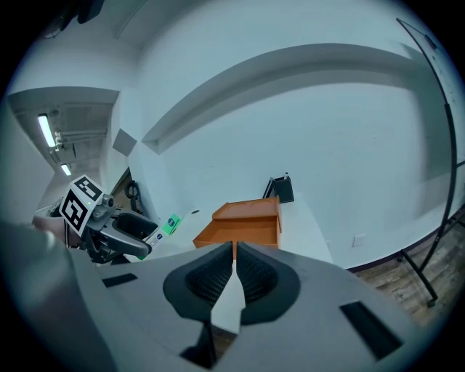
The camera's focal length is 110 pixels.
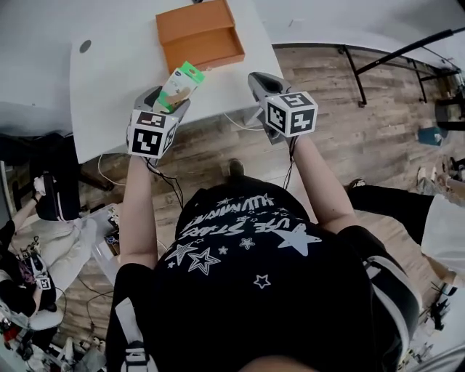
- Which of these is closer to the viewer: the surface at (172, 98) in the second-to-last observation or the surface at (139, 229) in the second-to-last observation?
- The surface at (139, 229) in the second-to-last observation is nearer the lens.
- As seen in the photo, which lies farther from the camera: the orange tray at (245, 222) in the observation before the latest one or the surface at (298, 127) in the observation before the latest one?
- The farther one is the surface at (298, 127) in the observation before the latest one.
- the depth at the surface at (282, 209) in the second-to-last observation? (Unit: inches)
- 20.2 in from the camera.
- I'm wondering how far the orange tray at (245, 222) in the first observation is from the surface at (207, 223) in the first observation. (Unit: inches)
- Around 10.5 in.
